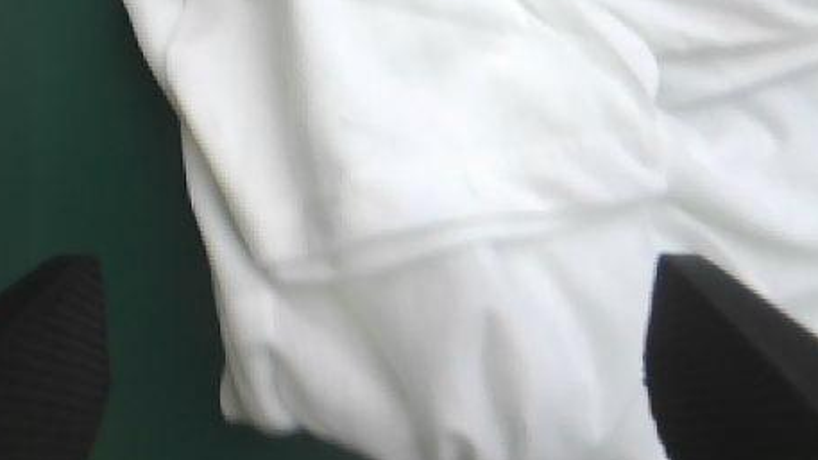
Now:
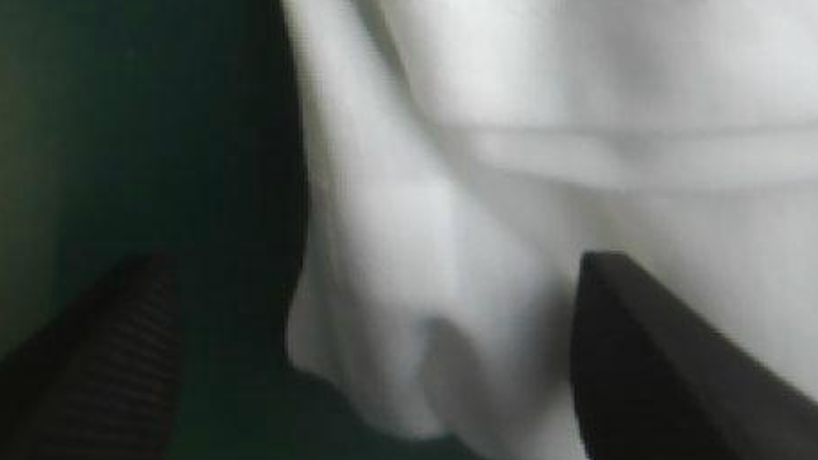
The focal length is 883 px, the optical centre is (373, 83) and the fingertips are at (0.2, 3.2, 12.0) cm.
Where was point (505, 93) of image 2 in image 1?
[287, 247]
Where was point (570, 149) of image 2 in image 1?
[313, 266]
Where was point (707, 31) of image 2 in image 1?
[343, 211]
